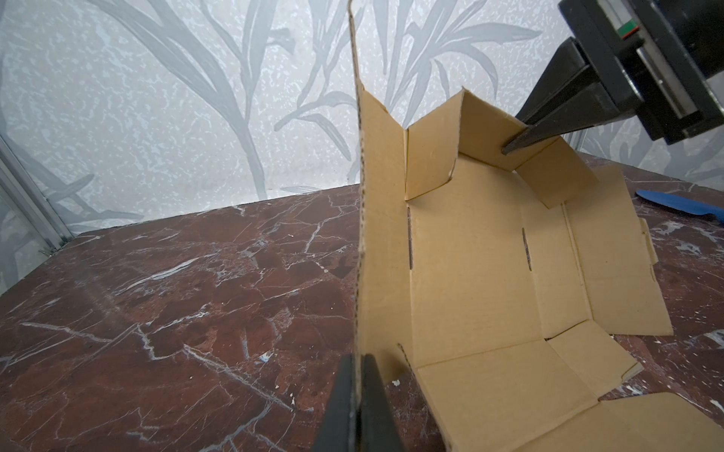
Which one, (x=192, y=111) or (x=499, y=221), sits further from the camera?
(x=192, y=111)

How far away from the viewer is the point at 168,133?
0.48 metres

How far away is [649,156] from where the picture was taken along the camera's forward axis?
21.69 inches

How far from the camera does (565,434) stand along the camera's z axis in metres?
0.16

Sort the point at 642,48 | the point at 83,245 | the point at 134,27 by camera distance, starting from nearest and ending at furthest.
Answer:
the point at 642,48 → the point at 134,27 → the point at 83,245

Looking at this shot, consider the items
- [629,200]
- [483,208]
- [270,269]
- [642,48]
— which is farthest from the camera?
[270,269]

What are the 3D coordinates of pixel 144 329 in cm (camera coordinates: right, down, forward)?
(-24.1, 10.9, 28.2)

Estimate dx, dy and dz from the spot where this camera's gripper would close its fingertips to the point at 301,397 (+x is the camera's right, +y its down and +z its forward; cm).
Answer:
(-4.9, 8.2, 11.6)

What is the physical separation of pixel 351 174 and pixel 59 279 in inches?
20.20

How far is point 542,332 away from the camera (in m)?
0.22

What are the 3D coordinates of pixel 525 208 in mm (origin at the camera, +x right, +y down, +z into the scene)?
(160, -15, 247)

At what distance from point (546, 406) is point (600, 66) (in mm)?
199

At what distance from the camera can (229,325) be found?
0.28 meters

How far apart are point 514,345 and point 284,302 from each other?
23.3 centimetres

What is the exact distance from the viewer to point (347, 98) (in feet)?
1.75

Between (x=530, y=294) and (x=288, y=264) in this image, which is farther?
(x=288, y=264)

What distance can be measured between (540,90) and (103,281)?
543mm

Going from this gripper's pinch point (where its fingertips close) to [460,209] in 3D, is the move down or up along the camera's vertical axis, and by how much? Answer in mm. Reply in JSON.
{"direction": "up", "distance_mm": 62}

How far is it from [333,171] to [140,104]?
0.37 m

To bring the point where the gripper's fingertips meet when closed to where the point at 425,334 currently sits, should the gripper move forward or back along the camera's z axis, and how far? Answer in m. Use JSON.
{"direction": "forward", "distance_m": 0.071}

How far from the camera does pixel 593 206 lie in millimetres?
256

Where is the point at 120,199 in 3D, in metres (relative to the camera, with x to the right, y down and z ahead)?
(-0.485, -0.049, 0.512)

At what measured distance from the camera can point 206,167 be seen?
52.4 centimetres

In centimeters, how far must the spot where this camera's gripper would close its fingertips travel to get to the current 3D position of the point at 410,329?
7.3

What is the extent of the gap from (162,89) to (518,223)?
1.932ft

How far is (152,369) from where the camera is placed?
24.2 cm

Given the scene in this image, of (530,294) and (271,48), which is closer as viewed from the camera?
(530,294)
